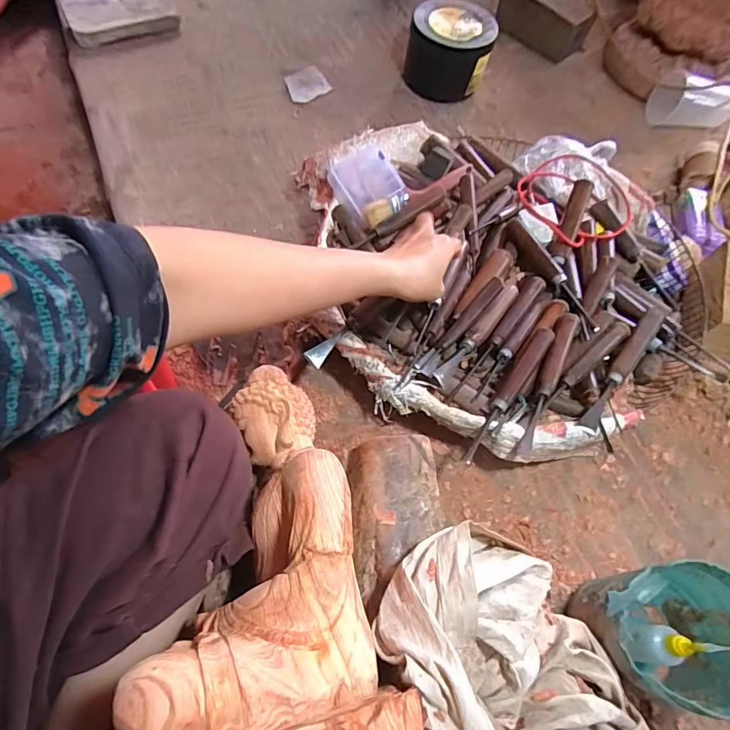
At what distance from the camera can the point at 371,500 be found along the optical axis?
391mm

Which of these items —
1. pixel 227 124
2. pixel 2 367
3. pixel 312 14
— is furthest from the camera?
pixel 312 14

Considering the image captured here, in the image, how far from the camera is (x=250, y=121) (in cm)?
82.9

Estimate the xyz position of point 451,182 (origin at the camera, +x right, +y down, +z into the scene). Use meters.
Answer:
(0.115, -0.242, 0.668)

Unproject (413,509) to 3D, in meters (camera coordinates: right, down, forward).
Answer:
(0.042, 0.131, 0.391)

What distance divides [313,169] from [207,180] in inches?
7.67

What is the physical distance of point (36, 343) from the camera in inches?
7.71

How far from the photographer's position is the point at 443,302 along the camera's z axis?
550mm

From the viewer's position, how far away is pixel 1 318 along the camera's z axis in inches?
7.17

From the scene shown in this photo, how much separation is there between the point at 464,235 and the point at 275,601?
48.8 cm

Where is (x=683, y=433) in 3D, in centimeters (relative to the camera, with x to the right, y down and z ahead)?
(38.8, 8.9, 57.5)

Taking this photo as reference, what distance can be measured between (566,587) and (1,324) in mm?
517

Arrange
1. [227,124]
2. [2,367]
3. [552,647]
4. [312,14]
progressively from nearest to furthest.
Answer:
[2,367], [552,647], [227,124], [312,14]

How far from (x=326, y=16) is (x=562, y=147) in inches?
24.39

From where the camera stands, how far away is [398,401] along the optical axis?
1.639 feet

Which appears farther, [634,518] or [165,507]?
[634,518]

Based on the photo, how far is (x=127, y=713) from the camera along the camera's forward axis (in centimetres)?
18.4

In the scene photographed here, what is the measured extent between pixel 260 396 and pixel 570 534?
1.214ft

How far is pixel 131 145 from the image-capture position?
78.3 centimetres

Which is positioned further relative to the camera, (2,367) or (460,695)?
(460,695)

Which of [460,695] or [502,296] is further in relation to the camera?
[502,296]

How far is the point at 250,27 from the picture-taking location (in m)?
0.970

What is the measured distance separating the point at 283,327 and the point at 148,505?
0.340 metres
